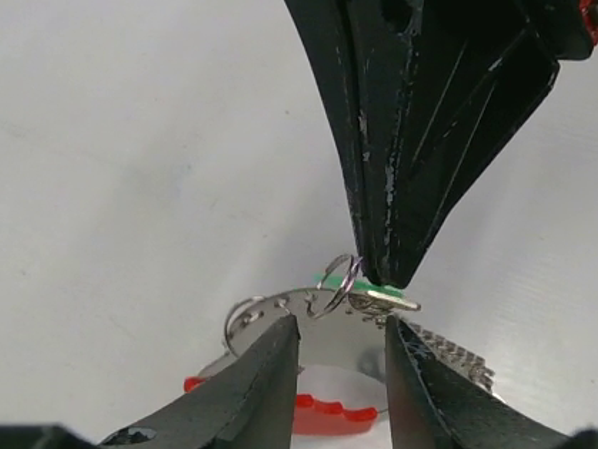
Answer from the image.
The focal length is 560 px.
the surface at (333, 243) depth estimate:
33.6 centimetres
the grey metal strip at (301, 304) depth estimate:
17.5 centimetres
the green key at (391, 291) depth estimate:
17.2 centimetres
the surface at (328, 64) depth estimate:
14.5 centimetres
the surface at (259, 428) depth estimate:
7.8 centimetres
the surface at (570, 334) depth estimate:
28.4 centimetres
